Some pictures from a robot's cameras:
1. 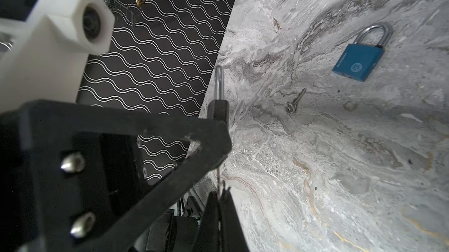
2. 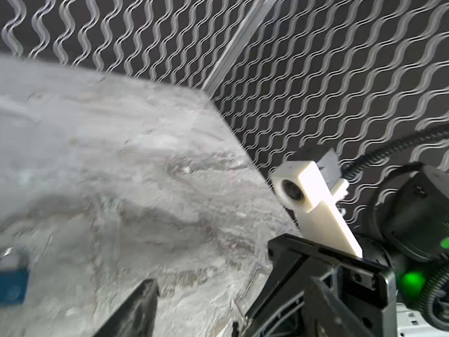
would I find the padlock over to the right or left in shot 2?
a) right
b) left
b)
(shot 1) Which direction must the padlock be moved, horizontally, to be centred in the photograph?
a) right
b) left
b)
